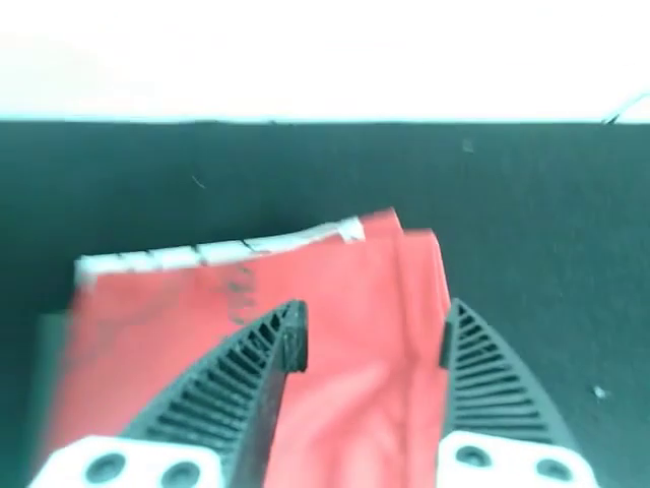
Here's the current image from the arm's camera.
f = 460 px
depth margin the spot at x=265, y=104 over the red shirt @ x=335, y=306 (centimeters): 7.5
est. distance the red shirt @ x=335, y=306 to the spot at x=59, y=290 (centimeters): 16.1
spatial distance the spot at x=404, y=360 to the spot at x=64, y=334 (centimeters): 19.2
the spot at x=383, y=185 camera range (centimeters): 33.3
measured distance the spot at x=265, y=104 to the spot at x=351, y=446 (centimeters): 24.7
farther item, the spot at x=404, y=360 vs the spot at x=464, y=161: spot at x=464, y=161
range to the spot at x=59, y=290 (centimeters): 26.7
distance between the spot at x=383, y=185 and the spot at x=464, y=161 (centimeters): 7.1
